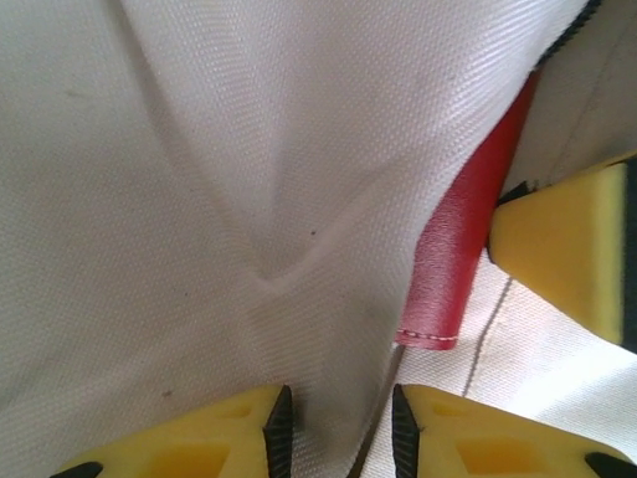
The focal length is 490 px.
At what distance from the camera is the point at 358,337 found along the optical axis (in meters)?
0.100

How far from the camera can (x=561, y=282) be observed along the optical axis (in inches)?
3.85

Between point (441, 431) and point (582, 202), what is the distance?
0.053 metres

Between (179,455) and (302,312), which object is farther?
(302,312)

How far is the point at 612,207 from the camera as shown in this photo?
0.087 meters

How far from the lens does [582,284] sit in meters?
0.093

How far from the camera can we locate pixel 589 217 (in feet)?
0.297

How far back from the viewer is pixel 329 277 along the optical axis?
101 millimetres

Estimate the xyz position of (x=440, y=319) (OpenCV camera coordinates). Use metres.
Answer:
(0.029, 0.019, 0.113)

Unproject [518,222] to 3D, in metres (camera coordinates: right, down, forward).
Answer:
(0.045, -0.004, 0.108)

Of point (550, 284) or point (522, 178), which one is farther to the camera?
point (522, 178)

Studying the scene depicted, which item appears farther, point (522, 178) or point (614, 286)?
point (522, 178)

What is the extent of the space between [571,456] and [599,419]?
81 mm

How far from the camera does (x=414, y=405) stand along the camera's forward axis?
8.0 cm

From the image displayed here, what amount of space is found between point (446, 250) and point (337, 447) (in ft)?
0.161

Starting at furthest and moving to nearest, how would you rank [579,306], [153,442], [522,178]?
[522,178]
[579,306]
[153,442]

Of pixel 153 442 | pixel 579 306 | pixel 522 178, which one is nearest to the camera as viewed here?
pixel 153 442

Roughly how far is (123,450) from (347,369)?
47mm

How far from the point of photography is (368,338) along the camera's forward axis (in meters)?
0.100

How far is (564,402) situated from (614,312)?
0.048m

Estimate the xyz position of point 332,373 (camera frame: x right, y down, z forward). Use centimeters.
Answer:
(0.3, 2.8, 10.2)

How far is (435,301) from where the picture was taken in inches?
4.39
